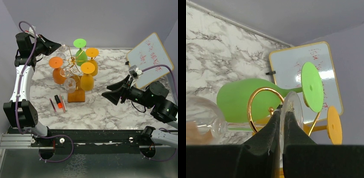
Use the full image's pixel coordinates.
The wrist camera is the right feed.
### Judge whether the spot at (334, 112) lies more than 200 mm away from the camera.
Yep

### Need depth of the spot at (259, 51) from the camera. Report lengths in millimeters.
729 mm from the camera.

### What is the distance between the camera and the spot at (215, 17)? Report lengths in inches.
Maybe 22.4 in.

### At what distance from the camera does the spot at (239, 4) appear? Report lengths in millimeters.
Maybe 552 mm.

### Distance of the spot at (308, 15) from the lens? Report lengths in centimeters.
About 67.1 cm.

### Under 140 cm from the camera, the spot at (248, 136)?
Yep

